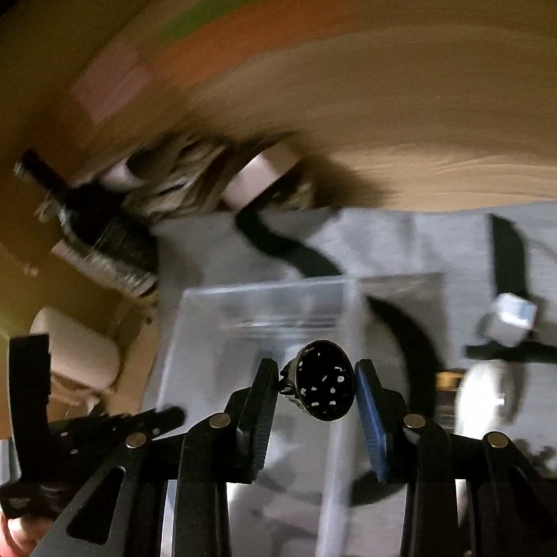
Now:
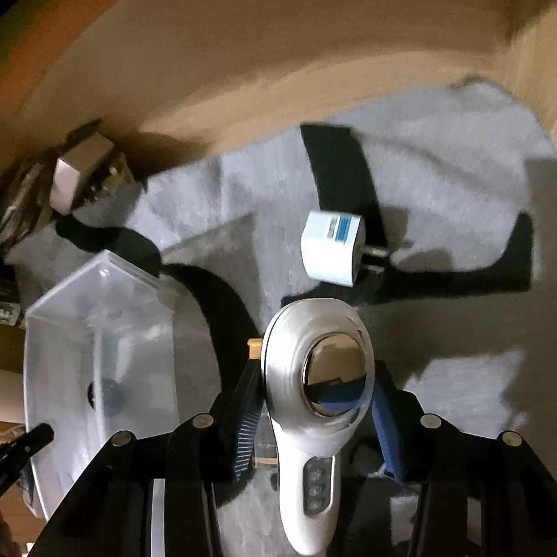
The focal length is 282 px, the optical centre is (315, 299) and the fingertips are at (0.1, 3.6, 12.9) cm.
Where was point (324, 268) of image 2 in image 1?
[504, 335]
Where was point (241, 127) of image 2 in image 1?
[420, 188]
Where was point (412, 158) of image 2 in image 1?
[552, 261]
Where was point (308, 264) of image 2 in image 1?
[493, 330]
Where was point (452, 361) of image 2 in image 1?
[549, 407]
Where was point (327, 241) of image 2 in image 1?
[513, 317]
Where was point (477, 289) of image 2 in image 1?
out of view
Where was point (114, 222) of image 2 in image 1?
[296, 235]
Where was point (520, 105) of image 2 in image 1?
out of view
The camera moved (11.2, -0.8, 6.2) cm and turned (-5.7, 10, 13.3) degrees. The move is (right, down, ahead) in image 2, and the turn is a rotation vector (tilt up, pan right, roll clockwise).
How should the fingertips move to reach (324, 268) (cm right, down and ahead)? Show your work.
Same point in image 1: (504, 335)
Lens distortion: too large to triangulate
Depth ~ 14.9 cm
Right of the camera = (x - centre x) * depth / focal length = (324 - 315) * 14.9 / 282 = 0.5 cm
Down from the camera = (y - centre y) * depth / focal length = (268 - 299) * 14.9 / 282 = -1.6 cm
Offset = (right, down, depth) - fingertips = (0.5, -1.6, 14.9) - (0.1, 3.6, 12.9) = (0.4, -5.2, 2.0) cm
Between the fingers? no
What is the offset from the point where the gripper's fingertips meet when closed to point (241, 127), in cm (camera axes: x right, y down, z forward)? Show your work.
Same point in image 1: (420, 188)
Lens distortion: too large to triangulate
Depth ~ 24.7 cm
Right of the camera ~ -7.7 cm
Down from the camera ~ -18.0 cm
Offset = (right, down, depth) - fingertips = (-7.7, -18.0, 24.7) - (0.1, 3.6, 12.9) = (-7.8, -21.6, 11.8) cm
Between the fingers? no
